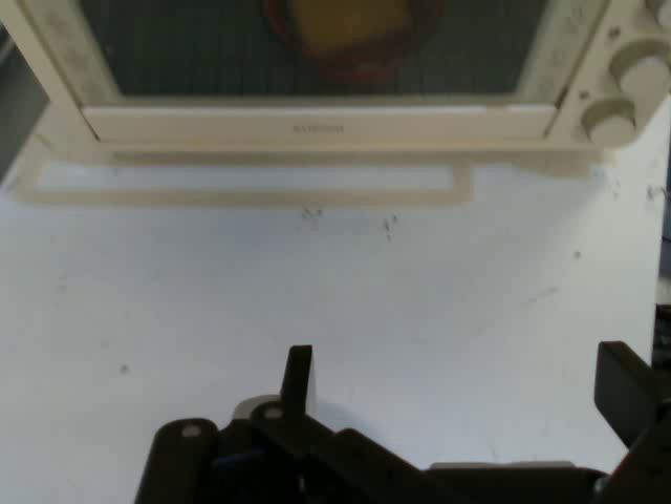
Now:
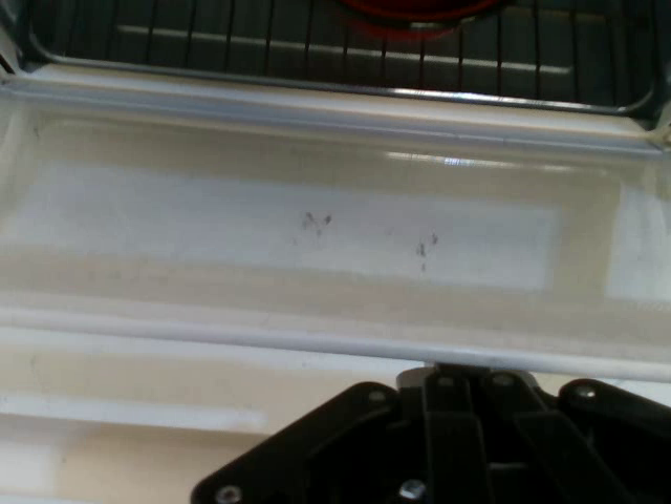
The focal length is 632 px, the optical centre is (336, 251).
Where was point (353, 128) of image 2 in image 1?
[333, 142]
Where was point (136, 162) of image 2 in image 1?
[188, 181]
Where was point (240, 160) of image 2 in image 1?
[258, 174]
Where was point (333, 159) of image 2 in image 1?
[323, 168]
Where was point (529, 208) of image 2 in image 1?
[462, 188]
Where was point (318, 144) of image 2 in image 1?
[311, 159]
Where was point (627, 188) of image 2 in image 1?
[530, 169]
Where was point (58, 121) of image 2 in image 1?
[133, 159]
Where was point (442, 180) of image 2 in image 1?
[400, 175]
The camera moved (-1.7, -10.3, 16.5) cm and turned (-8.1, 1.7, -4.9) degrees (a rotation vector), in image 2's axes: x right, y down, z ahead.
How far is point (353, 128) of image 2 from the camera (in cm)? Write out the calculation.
In image 1: (333, 142)
Lens distortion: small
Corrected for the turn = (333, 142) rotated by (8.1, -1.7, 4.9) degrees = (327, 46)
Shift in y = 46 - 128 = -82 px
Pixels from centre = 46 - 251 = -205 px
Depth = (focal length · move down - pixels from centre · move ahead) / shift = (632 · (-10.3) - (-205) · 16.5) / (-82) = (-6509.6 - (-3382.5)) / (-82) = -3127.1 / (-82) = 38.1 cm
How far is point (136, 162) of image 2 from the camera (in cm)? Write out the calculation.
In image 1: (188, 181)
Lens distortion: small
Corrected for the turn = (188, 181) rotated by (8.1, -1.7, 4.9) degrees = (174, 74)
Shift in y = 74 - 162 = -88 px
Pixels from centre = 74 - 251 = -177 px
Depth = (focal length · move down - pixels from centre · move ahead) / shift = (632 · (-10.3) - (-177) · 16.5) / (-88) = (-6509.6 - (-2920.5)) / (-88) = -3589.1 / (-88) = 40.8 cm
